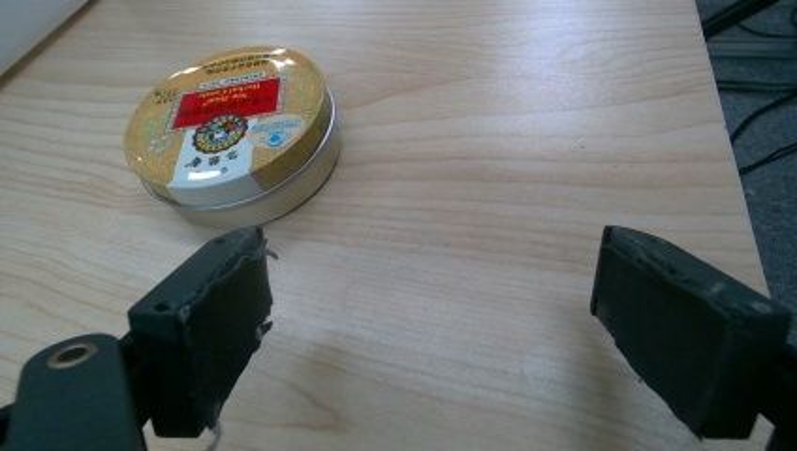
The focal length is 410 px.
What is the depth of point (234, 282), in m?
0.075
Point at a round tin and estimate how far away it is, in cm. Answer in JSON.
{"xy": [234, 147], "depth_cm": 12.6}
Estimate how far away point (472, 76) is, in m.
0.167
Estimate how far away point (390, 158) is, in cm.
14.7
